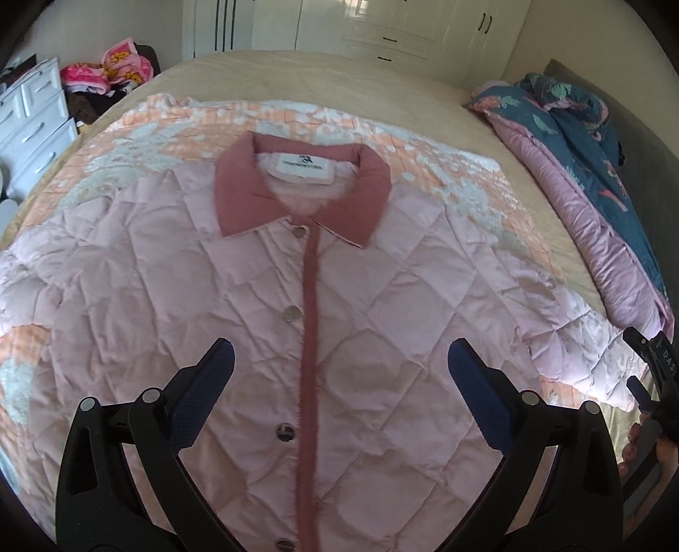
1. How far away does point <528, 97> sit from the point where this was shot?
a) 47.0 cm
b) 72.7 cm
b
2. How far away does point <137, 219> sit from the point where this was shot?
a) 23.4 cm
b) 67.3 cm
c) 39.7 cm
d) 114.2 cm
a
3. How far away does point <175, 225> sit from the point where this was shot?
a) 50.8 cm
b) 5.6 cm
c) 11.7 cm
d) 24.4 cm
d
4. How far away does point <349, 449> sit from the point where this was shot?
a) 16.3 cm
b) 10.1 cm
a
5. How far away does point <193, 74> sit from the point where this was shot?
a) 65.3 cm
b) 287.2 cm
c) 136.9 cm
a
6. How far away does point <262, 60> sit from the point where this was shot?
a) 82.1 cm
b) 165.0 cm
a
